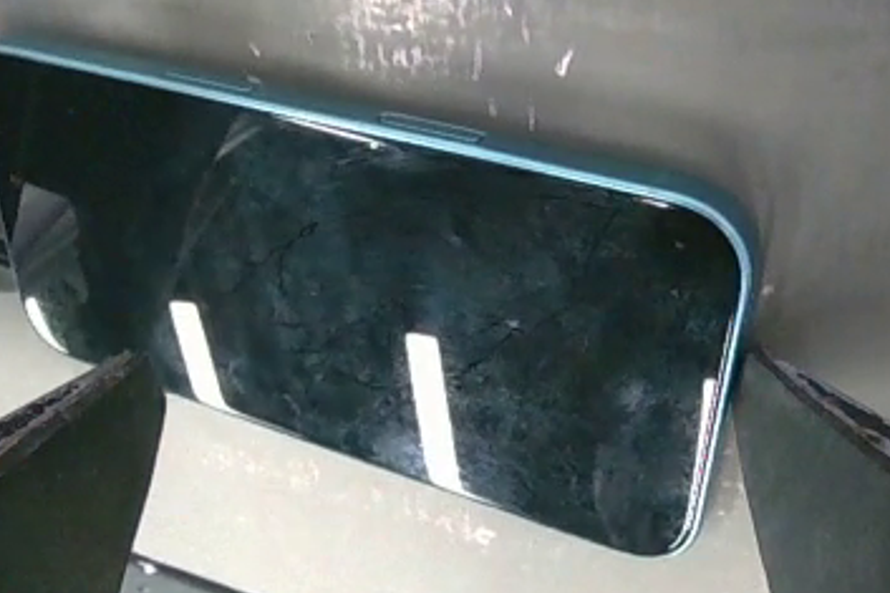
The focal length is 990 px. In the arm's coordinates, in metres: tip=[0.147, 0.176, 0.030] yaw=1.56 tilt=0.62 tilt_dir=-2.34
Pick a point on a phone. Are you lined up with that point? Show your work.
Phone: pixel (475, 314)
Going straight down, the gripper lands at: (486, 331)
Offset right in the image ≈ -0.002 m
Offset up in the image ≈ 0.002 m
Image right, in the arm's axes = (cos(yaw), sin(yaw)) = (cos(1.56), sin(1.56)) = (0.011, 1.000)
Image up, in the arm's axes = (-sin(yaw), cos(yaw)) = (-1.000, 0.011)
Move = offset right × image right + offset up × image up = -0.002 × (0.011, 1.000) + 0.002 × (-1.000, 0.011) = (-0.002, -0.002) m
Goal = tip + move = (0.147, 0.176) + (-0.002, -0.002) = (0.145, 0.174) m
Distance to move = √((-0.002)² + (-0.002)²) = 0.003 m
Lined up (within 0.02 m)? 0.003 < 0.02, so yes
